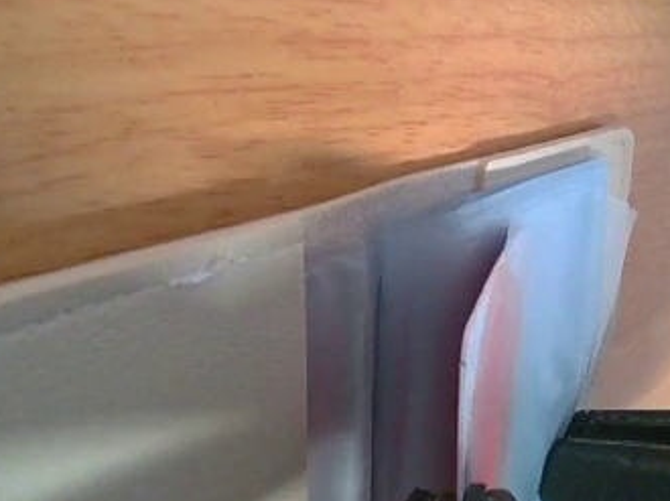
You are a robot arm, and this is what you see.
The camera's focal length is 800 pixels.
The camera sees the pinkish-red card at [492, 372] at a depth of 129 millimetres.
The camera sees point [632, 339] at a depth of 210 millimetres.
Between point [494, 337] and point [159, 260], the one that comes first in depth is point [159, 260].
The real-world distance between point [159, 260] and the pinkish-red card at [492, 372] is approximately 64 millimetres.
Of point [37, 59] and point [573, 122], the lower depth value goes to point [37, 59].
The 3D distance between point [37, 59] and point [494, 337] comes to 81 millimetres.
